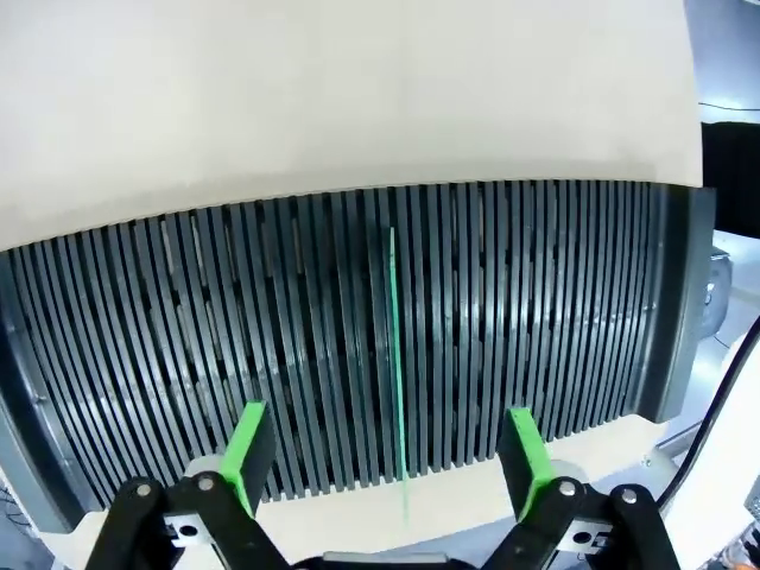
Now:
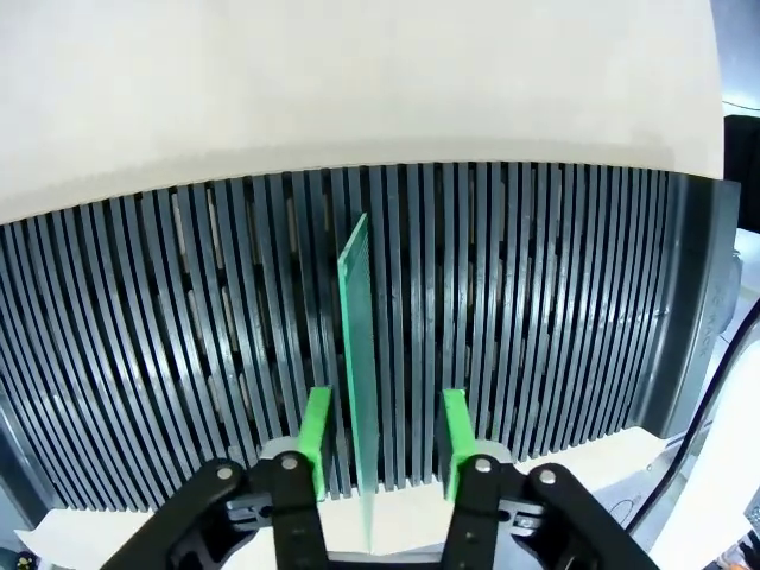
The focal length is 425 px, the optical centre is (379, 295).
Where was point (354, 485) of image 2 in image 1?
[381, 473]
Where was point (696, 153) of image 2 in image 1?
[675, 164]
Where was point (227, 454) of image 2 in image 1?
hidden
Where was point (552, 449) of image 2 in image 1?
[557, 435]
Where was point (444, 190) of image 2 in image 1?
[458, 206]
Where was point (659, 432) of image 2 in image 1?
[654, 418]
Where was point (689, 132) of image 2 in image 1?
[668, 145]
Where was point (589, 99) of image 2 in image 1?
[578, 121]
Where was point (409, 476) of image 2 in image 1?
[430, 464]
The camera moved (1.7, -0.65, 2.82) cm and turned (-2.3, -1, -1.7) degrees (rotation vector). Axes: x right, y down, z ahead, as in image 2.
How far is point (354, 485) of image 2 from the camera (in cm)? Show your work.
Match in image 1: (381, 473)
Lens distortion: too large to triangulate
Estimated depth ~ 23.1 cm
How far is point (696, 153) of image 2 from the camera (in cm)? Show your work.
Match in image 1: (675, 164)
Lens distortion: too large to triangulate
Estimated depth ~ 22.3 cm
